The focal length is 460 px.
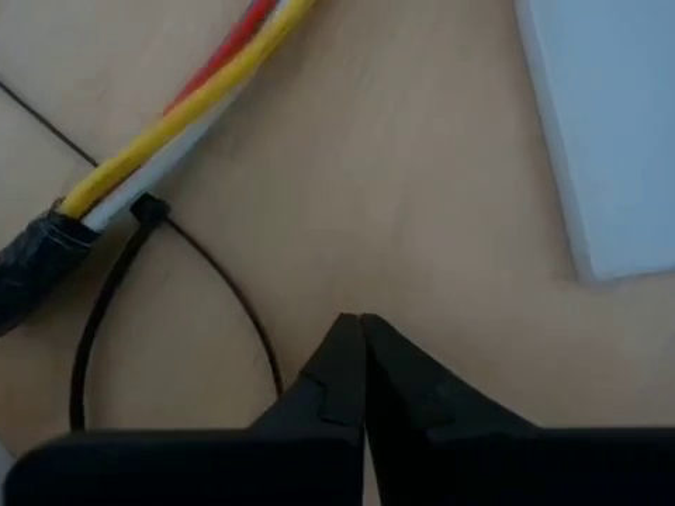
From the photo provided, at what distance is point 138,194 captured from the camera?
0.102m

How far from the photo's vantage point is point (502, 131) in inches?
4.45

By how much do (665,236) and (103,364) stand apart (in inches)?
5.45

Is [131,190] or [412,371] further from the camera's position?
[131,190]

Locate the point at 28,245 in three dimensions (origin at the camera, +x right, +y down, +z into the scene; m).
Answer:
(-0.067, -0.002, 0.096)

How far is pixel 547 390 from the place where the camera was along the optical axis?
0.105 metres

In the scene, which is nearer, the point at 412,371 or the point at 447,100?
the point at 412,371

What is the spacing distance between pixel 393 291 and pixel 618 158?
6.3 centimetres

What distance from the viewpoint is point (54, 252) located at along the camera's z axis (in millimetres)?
97

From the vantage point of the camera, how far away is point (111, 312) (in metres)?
0.111

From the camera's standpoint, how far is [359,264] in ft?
0.362

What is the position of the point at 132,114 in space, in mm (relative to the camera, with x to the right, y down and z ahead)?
(-53, -36, 117)

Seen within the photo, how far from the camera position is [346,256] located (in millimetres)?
111

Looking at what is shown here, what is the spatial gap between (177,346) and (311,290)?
0.035 metres

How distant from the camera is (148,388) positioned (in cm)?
10.9

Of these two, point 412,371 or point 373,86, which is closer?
point 412,371

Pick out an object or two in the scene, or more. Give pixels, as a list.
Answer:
- cables (201, 97)
- black zip tie (175, 281)
